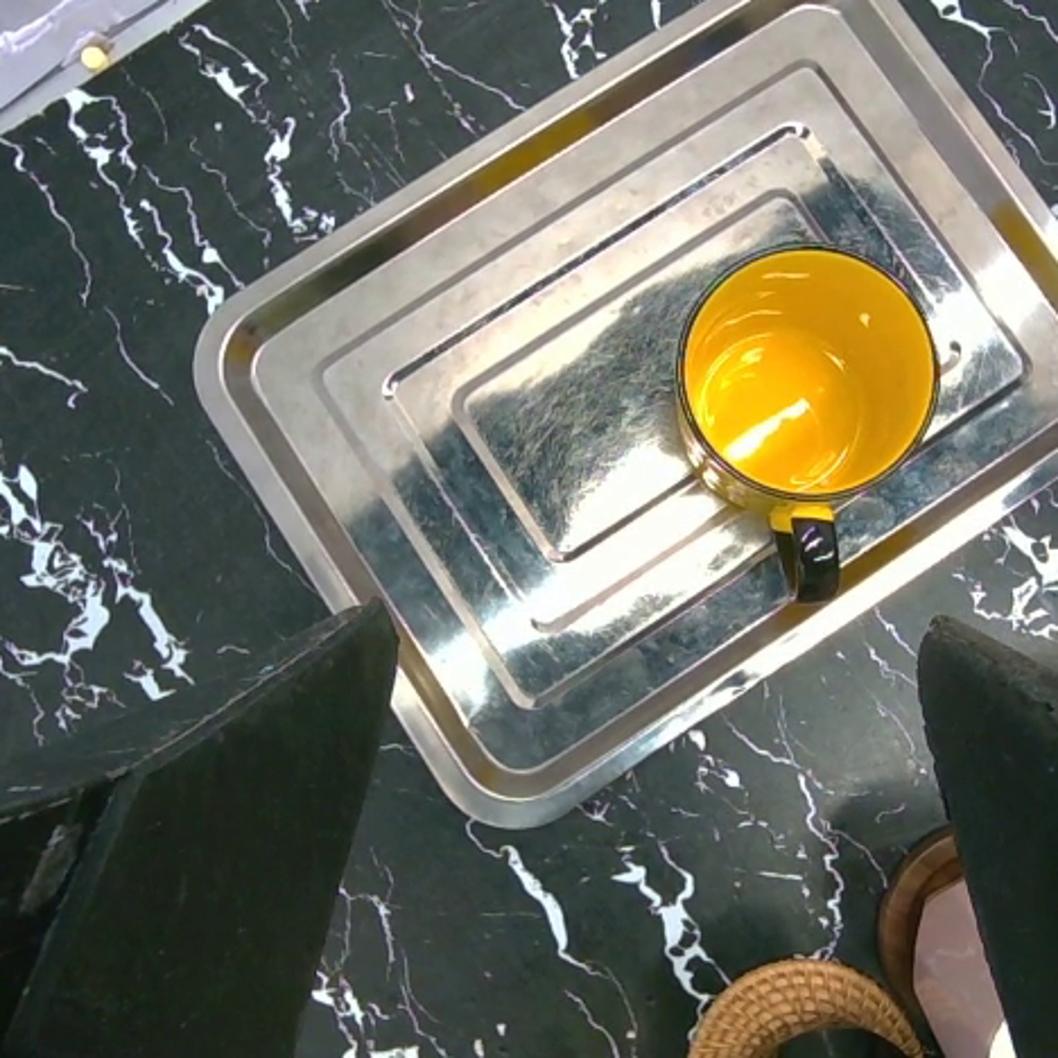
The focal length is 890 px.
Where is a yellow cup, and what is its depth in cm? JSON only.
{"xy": [805, 351], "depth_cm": 37.3}
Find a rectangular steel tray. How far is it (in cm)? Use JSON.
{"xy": [439, 392], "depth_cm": 38.3}
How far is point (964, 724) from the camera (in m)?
0.125
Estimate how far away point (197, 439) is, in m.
0.382
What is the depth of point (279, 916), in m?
0.107
